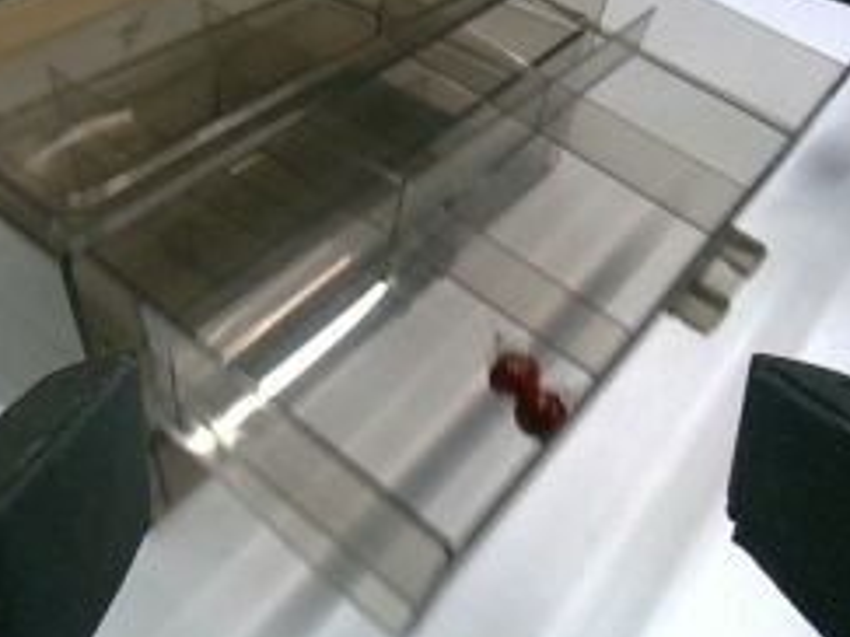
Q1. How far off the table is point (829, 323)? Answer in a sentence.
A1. It's 0.0 inches up.

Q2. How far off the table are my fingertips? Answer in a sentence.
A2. I'd estimate 4.4 inches.

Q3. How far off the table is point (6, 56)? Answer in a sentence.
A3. It's 2.6 inches up.

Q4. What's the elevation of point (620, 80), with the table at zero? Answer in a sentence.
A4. It's 2.4 inches up.

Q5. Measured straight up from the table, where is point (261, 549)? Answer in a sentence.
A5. Its height is 0.0 inches.

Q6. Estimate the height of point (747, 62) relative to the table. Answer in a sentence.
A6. Its height is 3.2 inches.

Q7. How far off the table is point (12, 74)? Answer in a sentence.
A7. Its height is 2.3 inches.

